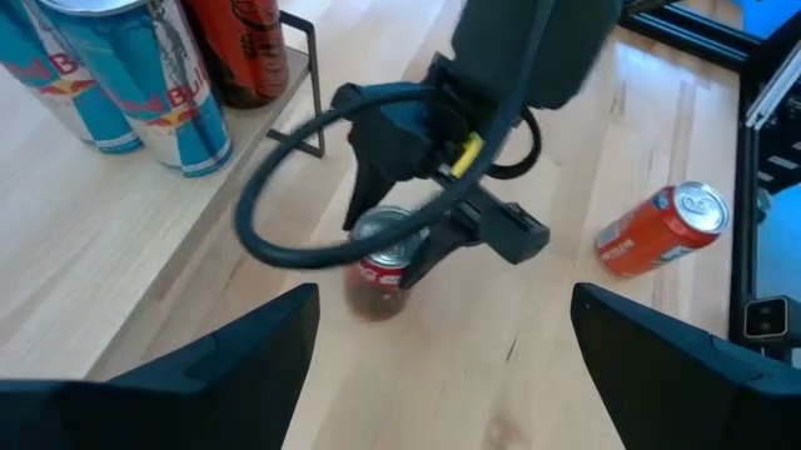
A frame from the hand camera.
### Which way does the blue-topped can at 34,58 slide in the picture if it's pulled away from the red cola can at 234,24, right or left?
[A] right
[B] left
[B] left

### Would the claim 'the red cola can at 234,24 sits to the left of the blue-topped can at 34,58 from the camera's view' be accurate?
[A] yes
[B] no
[B] no

